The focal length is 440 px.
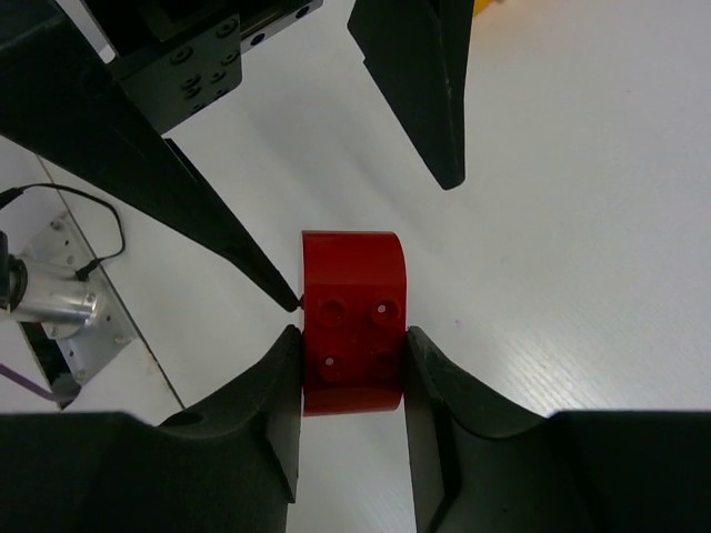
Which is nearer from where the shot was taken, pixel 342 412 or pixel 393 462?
pixel 342 412

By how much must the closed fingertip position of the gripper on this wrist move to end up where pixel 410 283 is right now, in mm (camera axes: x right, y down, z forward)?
(47, -10, 251)

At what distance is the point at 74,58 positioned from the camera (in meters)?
0.075

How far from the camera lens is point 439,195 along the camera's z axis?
1.338 feet

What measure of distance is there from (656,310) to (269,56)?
46.3 cm

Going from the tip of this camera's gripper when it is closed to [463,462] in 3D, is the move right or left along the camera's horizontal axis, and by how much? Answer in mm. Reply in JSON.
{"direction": "right", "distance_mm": 17}

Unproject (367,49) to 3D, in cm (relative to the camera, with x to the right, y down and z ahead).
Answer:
(0.2, -8.4, 16.5)

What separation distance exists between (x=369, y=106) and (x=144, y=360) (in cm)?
35.6

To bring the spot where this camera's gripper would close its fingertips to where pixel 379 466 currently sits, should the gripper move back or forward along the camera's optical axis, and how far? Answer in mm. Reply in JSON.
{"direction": "forward", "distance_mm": 226}

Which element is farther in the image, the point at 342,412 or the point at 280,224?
the point at 280,224

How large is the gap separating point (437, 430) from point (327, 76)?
0.458 m

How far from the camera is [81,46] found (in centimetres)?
7.5

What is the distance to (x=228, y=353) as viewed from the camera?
43.8 centimetres

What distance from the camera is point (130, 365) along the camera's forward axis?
0.465 metres

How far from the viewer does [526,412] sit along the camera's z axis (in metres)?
0.078

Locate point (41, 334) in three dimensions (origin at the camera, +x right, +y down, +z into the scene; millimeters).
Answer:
(-377, 77, 509)

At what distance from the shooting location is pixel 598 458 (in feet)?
0.114

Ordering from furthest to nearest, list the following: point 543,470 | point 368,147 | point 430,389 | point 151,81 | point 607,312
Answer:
1. point 368,147
2. point 607,312
3. point 151,81
4. point 430,389
5. point 543,470

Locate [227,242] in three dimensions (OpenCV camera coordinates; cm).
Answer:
(-3.9, -0.8, 12.6)

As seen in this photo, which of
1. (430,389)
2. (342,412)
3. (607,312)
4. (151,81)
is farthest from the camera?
(607,312)

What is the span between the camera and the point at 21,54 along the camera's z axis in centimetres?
7.0

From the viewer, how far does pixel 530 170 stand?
0.389 m

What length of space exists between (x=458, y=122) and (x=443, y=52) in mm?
26

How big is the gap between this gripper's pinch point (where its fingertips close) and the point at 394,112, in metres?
0.092

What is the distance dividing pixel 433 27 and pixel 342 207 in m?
0.308

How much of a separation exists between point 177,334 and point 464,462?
44.9cm

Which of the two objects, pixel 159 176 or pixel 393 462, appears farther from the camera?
pixel 393 462
